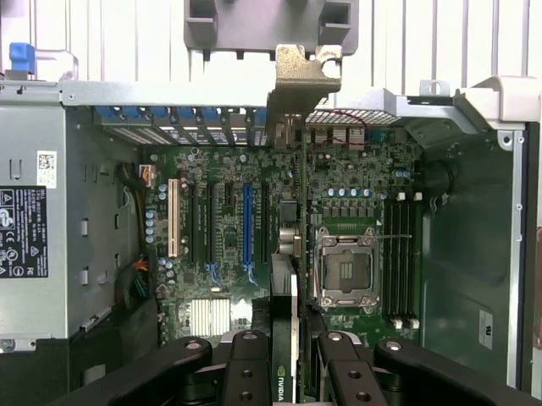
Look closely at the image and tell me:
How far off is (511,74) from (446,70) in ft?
0.281

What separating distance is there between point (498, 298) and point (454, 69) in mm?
291

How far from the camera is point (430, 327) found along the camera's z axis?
37.6 centimetres

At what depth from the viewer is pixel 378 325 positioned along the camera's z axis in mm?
394

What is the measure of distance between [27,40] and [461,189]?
0.499 meters

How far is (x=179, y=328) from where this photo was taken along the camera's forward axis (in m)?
0.379

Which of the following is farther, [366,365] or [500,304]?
[500,304]

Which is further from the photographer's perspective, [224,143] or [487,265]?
[224,143]

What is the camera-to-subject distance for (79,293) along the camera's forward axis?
24.9cm

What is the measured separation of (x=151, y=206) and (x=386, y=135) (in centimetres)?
28.2

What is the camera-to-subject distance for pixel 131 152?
0.354 meters

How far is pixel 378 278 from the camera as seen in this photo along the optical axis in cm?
39.3

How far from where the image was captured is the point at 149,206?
14.78 inches

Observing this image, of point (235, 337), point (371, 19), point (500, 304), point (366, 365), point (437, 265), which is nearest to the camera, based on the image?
point (366, 365)

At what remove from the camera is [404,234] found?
391 millimetres

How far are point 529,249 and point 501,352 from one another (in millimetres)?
83

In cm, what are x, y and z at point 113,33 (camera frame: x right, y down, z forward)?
(-18.4, -20.4, 38.8)

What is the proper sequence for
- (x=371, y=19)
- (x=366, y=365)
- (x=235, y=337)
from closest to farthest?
(x=366, y=365) < (x=235, y=337) < (x=371, y=19)

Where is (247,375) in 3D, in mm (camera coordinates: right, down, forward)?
(-6, 43, 85)

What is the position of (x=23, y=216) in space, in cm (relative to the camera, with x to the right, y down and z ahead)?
(-17.1, 0.6, 22.8)

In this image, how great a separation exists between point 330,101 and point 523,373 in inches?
9.79

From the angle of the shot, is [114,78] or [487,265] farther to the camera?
[114,78]

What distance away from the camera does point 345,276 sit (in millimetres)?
388
